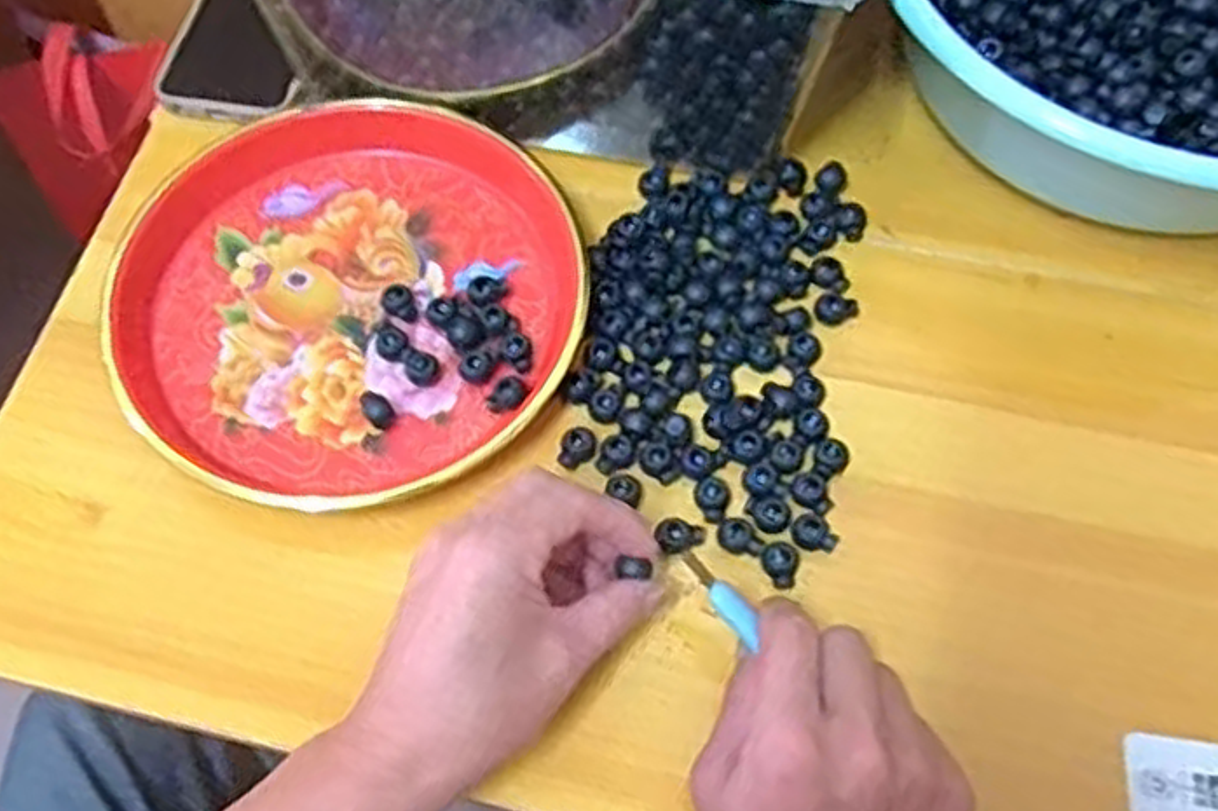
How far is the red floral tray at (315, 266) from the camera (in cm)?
54.4
